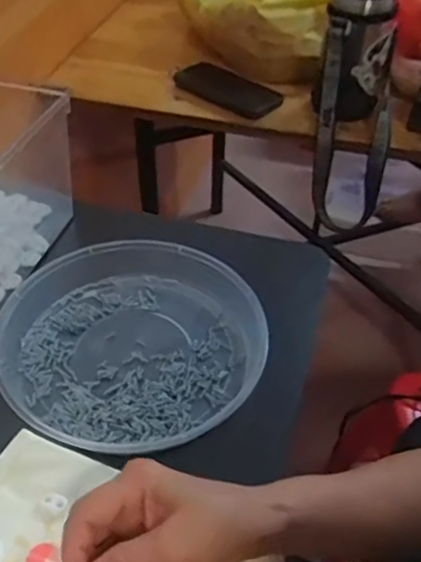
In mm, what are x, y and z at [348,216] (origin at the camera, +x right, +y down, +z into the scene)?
(498, -227, 2197)

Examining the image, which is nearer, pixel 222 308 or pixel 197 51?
pixel 222 308

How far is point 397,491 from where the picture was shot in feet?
1.335

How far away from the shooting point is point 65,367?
1.712ft

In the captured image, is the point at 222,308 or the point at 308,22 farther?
the point at 308,22

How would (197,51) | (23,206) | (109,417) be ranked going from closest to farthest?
(109,417), (23,206), (197,51)

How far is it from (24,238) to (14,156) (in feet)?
0.305

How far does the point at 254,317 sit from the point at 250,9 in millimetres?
564

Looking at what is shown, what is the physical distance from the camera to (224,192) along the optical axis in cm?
192.7

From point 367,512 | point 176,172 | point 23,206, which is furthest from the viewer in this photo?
point 176,172

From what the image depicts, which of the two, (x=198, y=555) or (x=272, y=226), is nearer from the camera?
(x=198, y=555)

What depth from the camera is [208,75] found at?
3.156 ft

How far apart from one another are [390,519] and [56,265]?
37.6cm

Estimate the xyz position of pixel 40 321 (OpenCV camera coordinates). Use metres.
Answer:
(-0.164, 0.039, 0.556)

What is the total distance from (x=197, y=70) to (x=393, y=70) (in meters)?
0.296

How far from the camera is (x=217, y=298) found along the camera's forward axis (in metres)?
0.583

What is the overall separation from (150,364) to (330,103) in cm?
50.7

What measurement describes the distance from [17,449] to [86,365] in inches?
3.96

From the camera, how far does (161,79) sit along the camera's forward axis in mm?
966

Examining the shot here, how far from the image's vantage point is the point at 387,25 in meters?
0.804

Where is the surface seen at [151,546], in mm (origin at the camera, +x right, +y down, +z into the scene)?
(-34, 152, 323)

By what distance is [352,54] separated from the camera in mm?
805

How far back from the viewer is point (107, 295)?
58.7 centimetres
